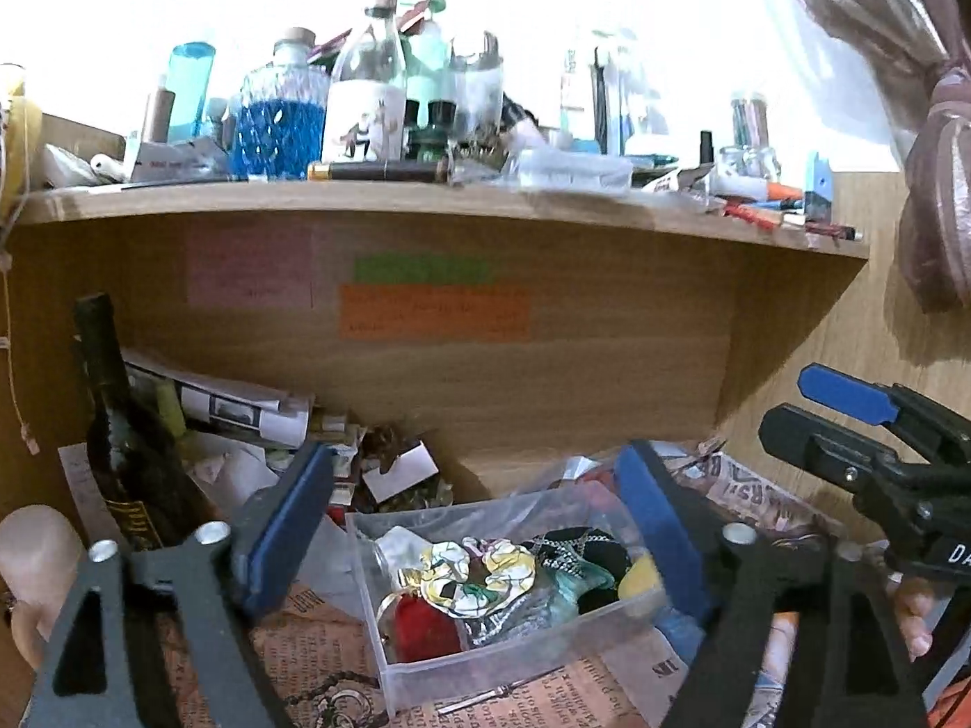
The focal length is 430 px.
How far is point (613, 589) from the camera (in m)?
0.300
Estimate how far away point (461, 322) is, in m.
0.460
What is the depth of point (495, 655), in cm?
21.1
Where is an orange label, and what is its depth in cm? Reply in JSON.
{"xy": [373, 311], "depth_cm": 43.7}
